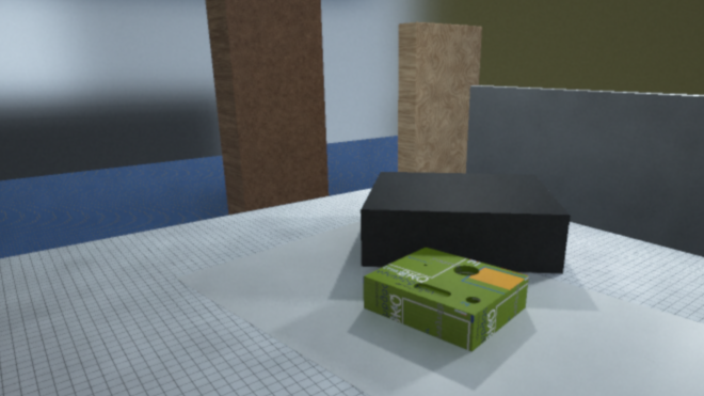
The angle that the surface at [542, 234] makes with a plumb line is 0 degrees.
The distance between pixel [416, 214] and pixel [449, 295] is 0.138 m.
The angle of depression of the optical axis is 15 degrees.
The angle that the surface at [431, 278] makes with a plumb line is 90 degrees.
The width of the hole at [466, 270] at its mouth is 0.025 m.
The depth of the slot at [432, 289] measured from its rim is 0.003 m.
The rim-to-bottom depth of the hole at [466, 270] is 0.010 m.
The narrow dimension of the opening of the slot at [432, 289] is 0.014 m.
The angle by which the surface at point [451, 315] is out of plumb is 0 degrees.
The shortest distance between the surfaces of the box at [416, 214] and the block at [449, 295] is 0.018 m.
